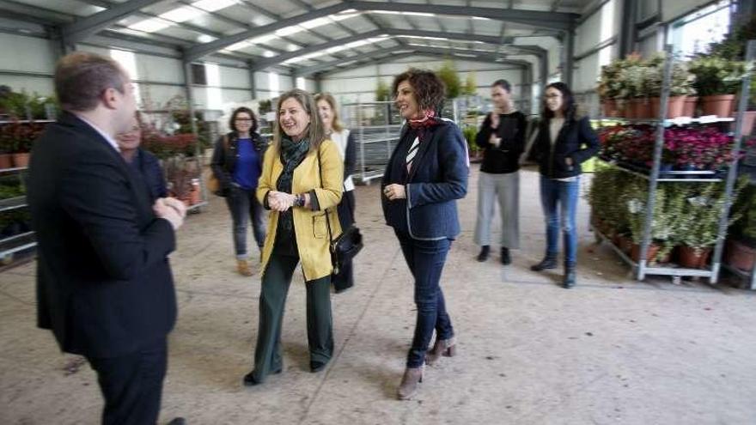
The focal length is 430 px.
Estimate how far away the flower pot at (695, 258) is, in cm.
328.7
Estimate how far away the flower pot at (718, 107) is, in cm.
296.5
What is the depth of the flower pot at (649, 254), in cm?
333.4
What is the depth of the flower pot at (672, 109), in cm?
295.7
